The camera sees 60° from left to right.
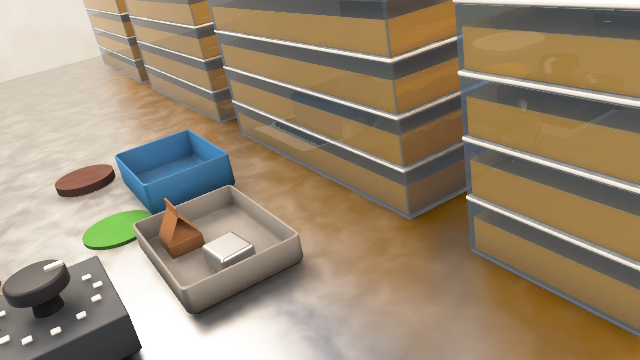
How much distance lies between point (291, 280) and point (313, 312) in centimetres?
7.2

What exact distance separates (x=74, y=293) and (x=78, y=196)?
0.439 metres

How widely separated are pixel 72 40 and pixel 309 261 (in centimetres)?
465.9

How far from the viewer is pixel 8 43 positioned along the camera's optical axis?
443.7 centimetres

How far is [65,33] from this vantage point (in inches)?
182.42

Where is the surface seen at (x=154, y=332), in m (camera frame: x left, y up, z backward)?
(0.188, -0.173, -0.630)

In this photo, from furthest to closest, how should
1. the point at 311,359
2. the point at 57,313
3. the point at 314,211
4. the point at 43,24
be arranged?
the point at 43,24 → the point at 314,211 → the point at 57,313 → the point at 311,359

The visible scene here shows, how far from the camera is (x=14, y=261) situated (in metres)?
0.844

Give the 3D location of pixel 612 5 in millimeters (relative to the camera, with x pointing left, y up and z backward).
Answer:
(-216, 129, -409)

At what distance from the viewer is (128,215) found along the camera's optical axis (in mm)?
907

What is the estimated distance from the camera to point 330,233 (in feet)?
2.487

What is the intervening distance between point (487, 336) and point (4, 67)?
16.036 feet

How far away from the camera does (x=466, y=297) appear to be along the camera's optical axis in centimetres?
59.2

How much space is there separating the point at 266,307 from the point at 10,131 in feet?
4.083

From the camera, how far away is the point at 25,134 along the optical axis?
1490mm

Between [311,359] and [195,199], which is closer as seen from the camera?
[311,359]

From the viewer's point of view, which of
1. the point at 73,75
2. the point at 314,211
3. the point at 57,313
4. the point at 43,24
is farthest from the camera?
the point at 43,24

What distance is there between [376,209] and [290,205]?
13.9 centimetres

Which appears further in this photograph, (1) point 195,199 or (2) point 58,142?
(2) point 58,142

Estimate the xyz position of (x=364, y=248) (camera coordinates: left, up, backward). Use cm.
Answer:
(-5.7, -8.8, -71.0)

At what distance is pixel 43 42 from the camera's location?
14.980 ft

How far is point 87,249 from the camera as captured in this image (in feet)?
2.750

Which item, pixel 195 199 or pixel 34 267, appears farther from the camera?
pixel 195 199
